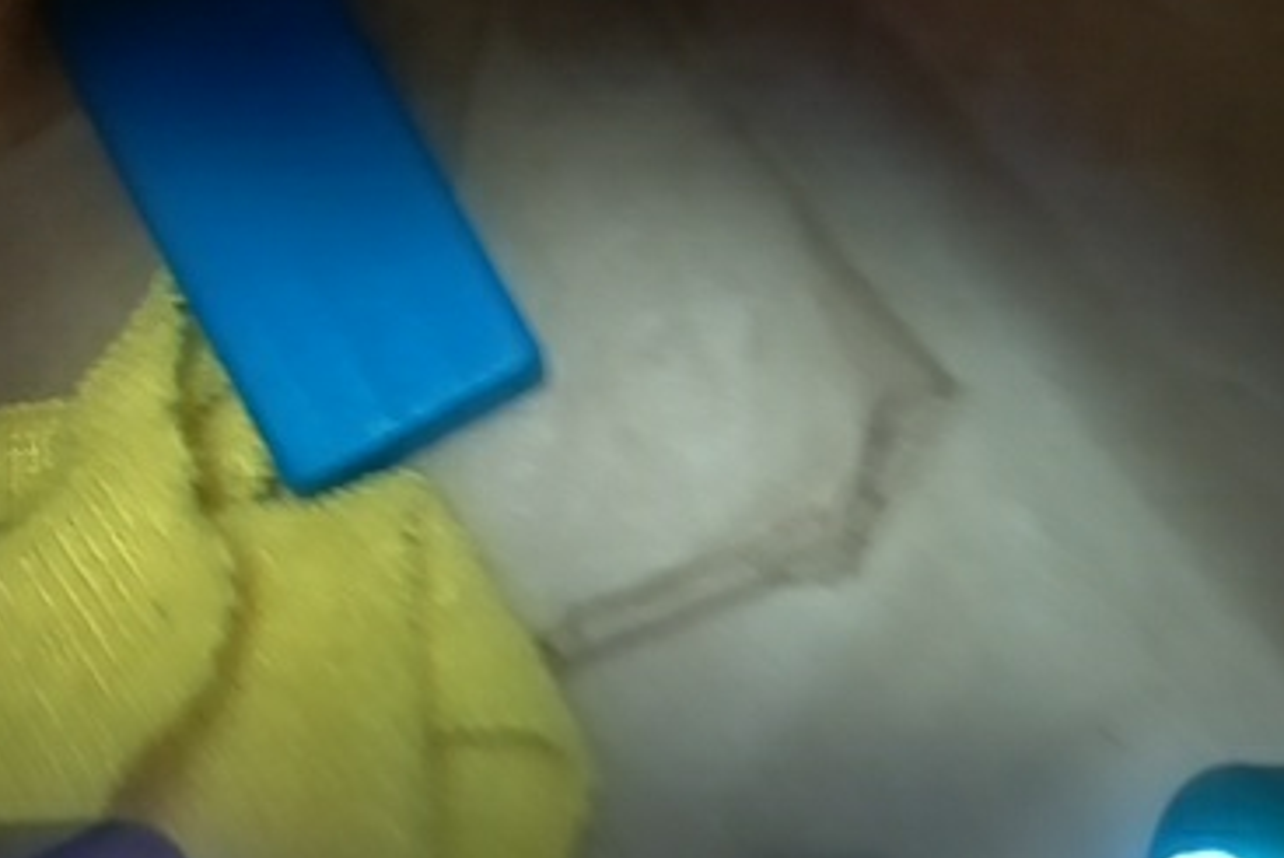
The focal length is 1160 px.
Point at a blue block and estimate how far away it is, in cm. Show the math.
Pixel: (288, 183)
Edges: (165, 257), (414, 120)
Span in the image = √((414 - 165)² + (257 - 120)²) = 284 px
Physical span ≈ 2.9 cm
Depth = focal length · physical span / span in the image = 1160 · 2.9 / 284 = 11.8 cm
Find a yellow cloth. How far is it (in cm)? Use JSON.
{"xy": [159, 716], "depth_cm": 9.9}
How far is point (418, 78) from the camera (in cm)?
13.5
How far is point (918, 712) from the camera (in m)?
0.129
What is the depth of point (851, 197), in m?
0.135
